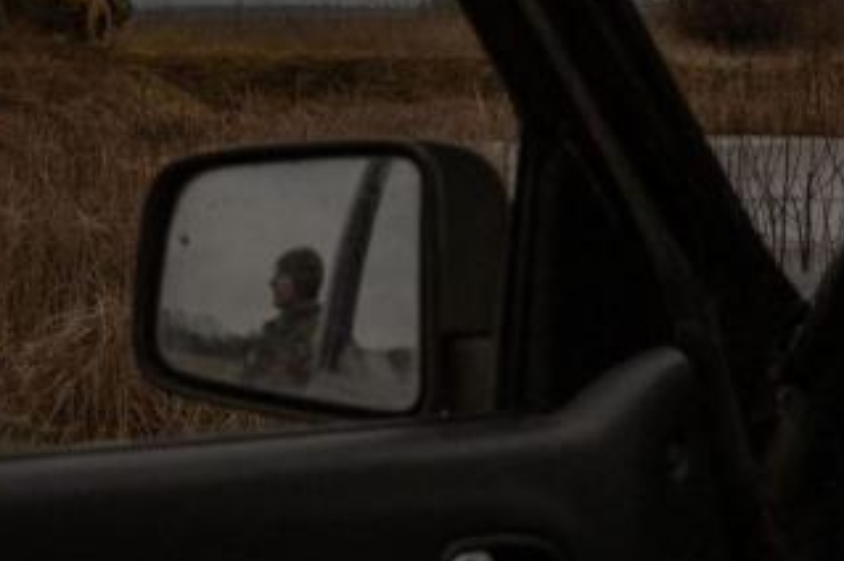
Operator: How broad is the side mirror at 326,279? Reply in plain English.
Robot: Approximately 0.23 m.
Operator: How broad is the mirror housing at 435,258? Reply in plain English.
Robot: Approximately 0.23 m.
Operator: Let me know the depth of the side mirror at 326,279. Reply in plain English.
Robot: I'd say 1.94 m.
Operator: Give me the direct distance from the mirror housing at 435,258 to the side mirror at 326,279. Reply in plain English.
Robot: Roughly 0.08 m.
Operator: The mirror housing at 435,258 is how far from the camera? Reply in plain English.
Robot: 1.88 m from the camera.
